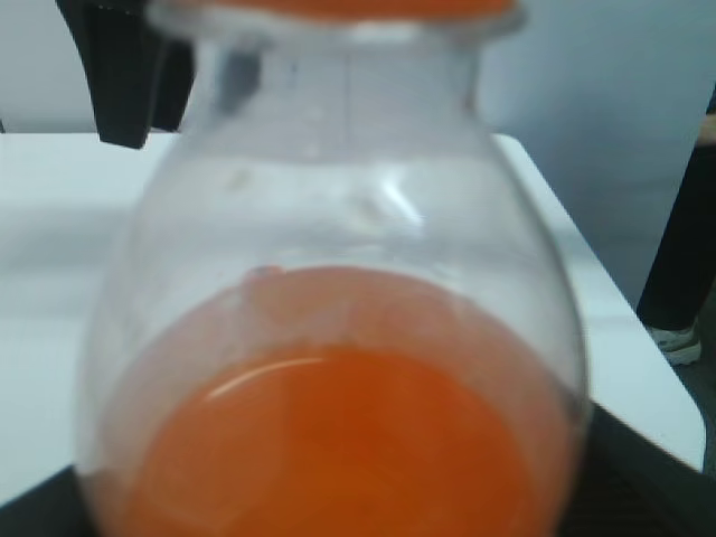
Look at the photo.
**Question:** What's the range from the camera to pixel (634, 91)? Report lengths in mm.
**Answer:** Maybe 561 mm.

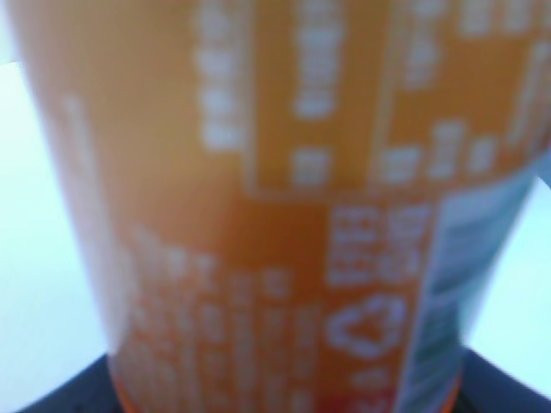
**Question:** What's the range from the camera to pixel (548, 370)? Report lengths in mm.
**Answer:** Maybe 178 mm.

